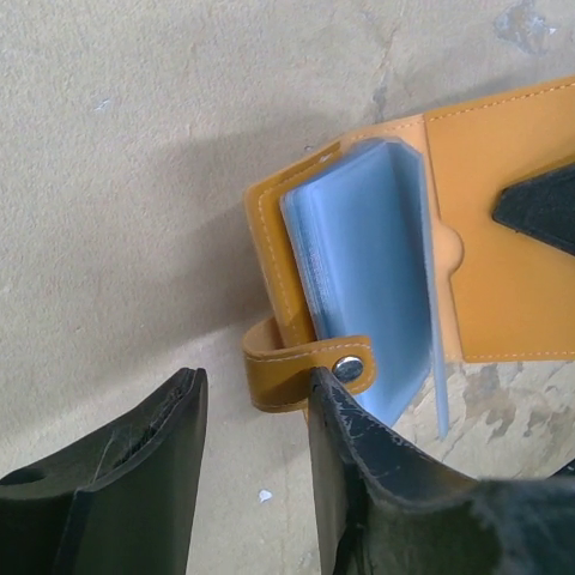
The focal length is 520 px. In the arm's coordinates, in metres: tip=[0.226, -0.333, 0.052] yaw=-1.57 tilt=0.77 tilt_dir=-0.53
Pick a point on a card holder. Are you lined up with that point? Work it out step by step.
Card holder: at (524, 306)
Going straight down, the gripper lands at: (256, 379)
Error right in the picture ~ 0.110 m
Error up in the picture ~ 0.011 m
Picture right, in the arm's axes = (cos(yaw), sin(yaw)) = (cos(-1.57), sin(-1.57)) = (0.001, -1.000)
Picture up, in the arm's axes = (-sin(yaw), cos(yaw)) = (1.000, 0.001)
Move = error right * picture right + error up * picture up = 0.110 * (0.001, -1.000) + 0.011 * (1.000, 0.001) = (0.011, -0.110) m
Goal = tip + move = (0.226, -0.333) + (0.011, -0.110) = (0.237, -0.443) m
Distance to move = sqrt(0.011**2 + (-0.110)**2) = 0.111 m
Lined up (within 0.02 m)? 0.111 >= 0.02, so no
